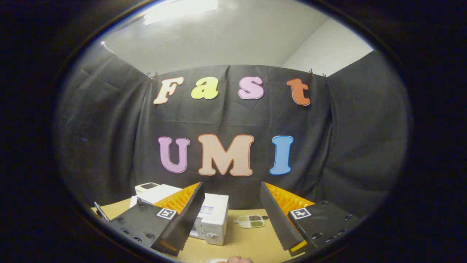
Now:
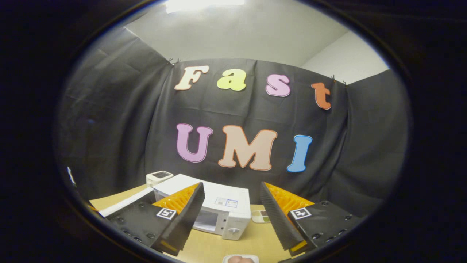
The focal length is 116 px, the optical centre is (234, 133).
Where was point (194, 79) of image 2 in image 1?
[170, 92]
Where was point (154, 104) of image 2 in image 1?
[137, 120]
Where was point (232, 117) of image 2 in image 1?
[207, 126]
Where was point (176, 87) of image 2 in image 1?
[154, 101]
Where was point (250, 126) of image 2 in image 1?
[225, 133]
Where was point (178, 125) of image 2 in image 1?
[159, 139]
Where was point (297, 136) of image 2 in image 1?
[276, 137]
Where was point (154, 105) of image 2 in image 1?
[137, 121]
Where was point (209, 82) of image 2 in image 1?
[184, 93]
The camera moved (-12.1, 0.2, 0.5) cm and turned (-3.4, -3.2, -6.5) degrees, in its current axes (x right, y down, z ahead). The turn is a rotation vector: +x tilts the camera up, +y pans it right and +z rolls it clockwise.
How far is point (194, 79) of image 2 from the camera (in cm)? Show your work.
Same point in image 1: (170, 92)
Lens distortion: too large to triangulate
Depth ≈ 83.4 cm
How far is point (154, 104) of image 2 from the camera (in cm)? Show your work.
Same point in image 1: (137, 120)
Lens distortion: too large to triangulate
Depth ≈ 81.3 cm
